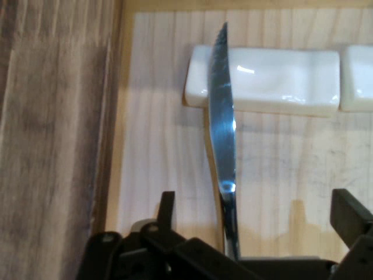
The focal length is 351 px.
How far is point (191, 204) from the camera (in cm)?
24.8
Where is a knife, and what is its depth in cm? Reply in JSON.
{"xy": [223, 145], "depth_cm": 22.8}
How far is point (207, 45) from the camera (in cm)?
25.6
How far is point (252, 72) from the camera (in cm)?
23.9
